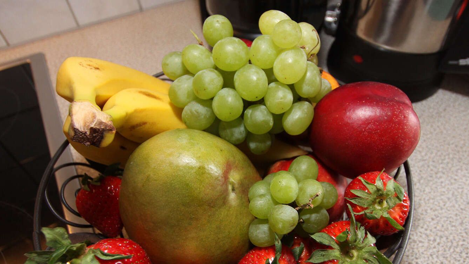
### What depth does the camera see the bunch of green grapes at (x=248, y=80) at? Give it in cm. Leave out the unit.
25.4

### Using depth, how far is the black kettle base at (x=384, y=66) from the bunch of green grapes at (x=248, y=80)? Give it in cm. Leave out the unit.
19.3

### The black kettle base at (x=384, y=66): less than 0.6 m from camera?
yes

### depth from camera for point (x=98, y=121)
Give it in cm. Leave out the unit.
21.6

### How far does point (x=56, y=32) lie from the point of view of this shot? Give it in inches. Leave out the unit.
20.6

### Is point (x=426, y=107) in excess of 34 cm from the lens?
yes

